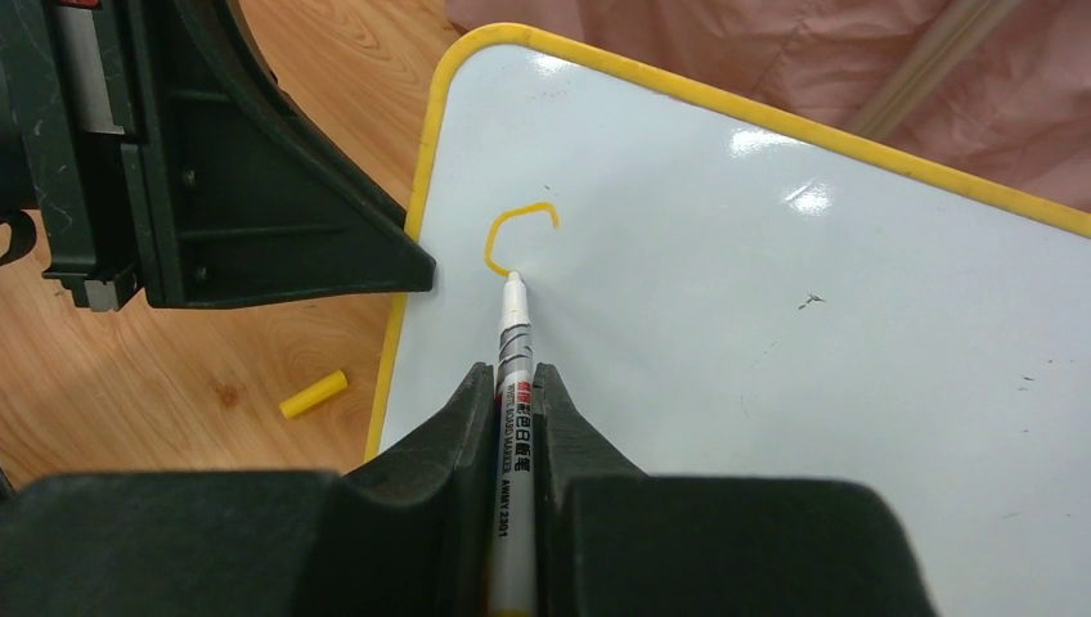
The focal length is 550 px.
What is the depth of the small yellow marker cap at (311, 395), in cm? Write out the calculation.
Physical size ≈ 4.2 cm
Edges: (282, 413), (345, 376)
Size in pixels = √((345 − 282)² + (413 − 376)²) = 73 px
Distance = focal length × physical size / size in pixels = 550 × 4.2 / 73 = 31.6 cm
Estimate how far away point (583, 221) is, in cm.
17.7
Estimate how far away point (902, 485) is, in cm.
19.4
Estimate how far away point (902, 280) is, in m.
0.164
